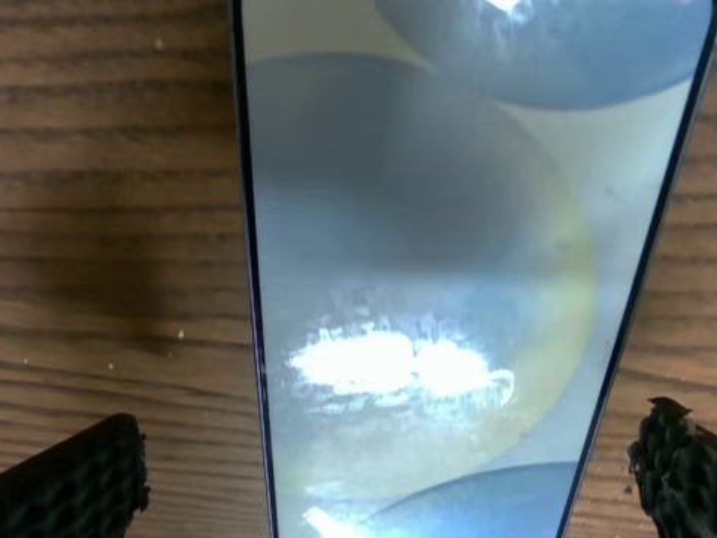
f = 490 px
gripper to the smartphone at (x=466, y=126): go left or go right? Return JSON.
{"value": "right"}
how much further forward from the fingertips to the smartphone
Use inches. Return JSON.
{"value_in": 0.5}
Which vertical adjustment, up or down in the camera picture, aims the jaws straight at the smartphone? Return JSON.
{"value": "up"}
